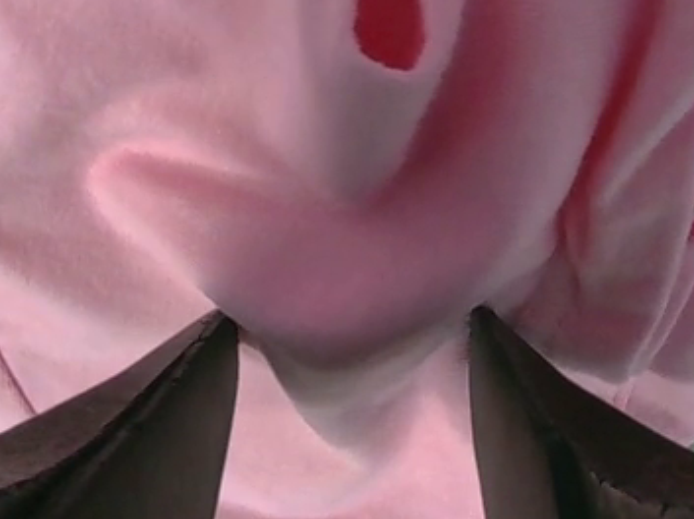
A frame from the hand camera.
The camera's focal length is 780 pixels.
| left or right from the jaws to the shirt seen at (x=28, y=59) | left |
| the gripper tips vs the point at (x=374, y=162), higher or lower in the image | lower |
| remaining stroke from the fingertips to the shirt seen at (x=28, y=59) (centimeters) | 1.4 |
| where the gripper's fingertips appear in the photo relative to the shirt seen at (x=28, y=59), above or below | below |
